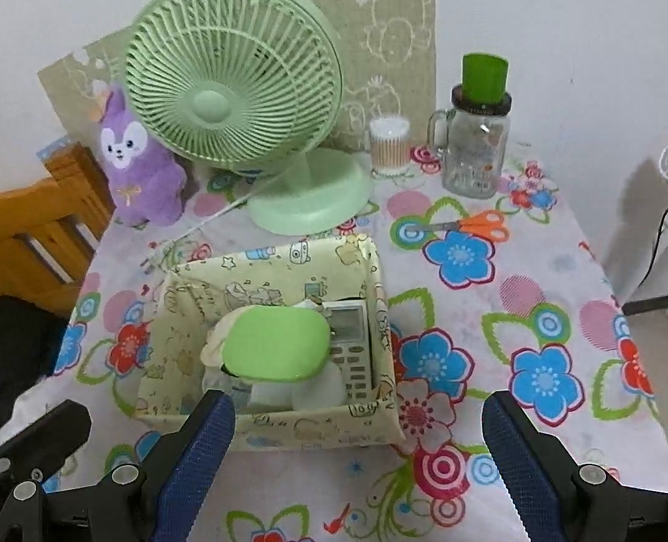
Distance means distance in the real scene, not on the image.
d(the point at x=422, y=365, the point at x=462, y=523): 6.0 in.
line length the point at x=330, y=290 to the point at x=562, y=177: 21.4 in.
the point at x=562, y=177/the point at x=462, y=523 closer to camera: The point at x=462, y=523.
